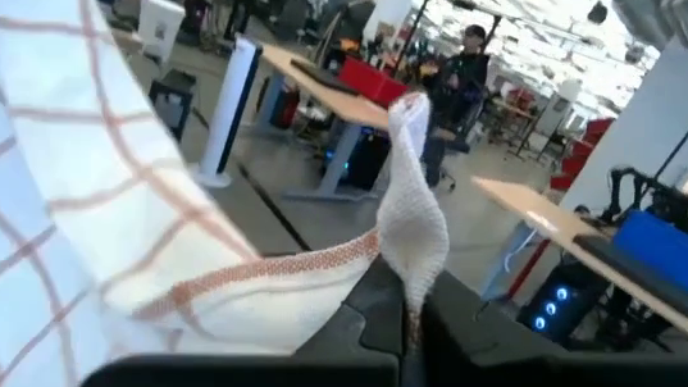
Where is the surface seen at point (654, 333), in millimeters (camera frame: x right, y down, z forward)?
(2286, 1033, 2949)

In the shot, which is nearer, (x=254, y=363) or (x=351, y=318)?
(x=254, y=363)

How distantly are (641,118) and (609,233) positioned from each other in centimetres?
245.6

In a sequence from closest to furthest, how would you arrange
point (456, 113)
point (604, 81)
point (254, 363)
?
point (254, 363)
point (456, 113)
point (604, 81)

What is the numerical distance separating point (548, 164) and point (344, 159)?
3415mm

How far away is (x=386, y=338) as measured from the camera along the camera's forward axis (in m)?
0.063

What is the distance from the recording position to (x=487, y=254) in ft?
11.509

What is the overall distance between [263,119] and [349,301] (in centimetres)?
406.0

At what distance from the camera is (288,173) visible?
3.481 meters

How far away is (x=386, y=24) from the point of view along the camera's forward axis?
4.183 metres

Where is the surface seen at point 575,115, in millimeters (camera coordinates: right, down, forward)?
(2912, -973, 5153)

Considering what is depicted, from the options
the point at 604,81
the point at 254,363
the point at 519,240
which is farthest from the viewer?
the point at 604,81

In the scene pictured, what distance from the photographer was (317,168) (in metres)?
3.818

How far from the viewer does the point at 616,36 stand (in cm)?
494.8

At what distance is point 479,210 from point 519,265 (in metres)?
1.499

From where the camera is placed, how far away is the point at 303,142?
4305mm

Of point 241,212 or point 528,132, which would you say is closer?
point 241,212

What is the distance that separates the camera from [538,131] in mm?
5295

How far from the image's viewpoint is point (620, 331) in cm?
306.4

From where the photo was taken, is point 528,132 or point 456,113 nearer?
point 456,113

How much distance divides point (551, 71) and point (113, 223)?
5.976 meters

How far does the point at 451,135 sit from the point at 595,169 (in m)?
2.088

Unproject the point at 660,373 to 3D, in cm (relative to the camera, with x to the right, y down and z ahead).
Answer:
(2.7, 1.5, 3.4)
